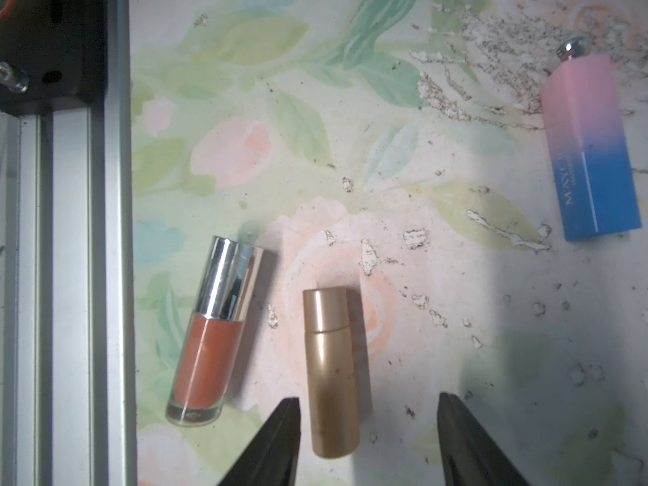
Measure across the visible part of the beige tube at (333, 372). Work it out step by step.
Actual size ≈ 1.9 cm
Edge pixels: (307, 374), (353, 371)
Apparent size = √((353 − 307)² + (374 − 371)²) = 46 px
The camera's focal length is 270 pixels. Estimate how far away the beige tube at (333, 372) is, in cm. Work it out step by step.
Distance from the camera = focal length × actual size / apparent size = 270 × 1.9 / 46 = 11.2 cm
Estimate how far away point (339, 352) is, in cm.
11.2
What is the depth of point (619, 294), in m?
0.12
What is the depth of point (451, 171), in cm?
13.1
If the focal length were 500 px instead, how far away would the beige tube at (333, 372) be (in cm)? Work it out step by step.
Distance from the camera = focal length × actual size / apparent size = 500 × 1.9 / 46 = 20.7 cm
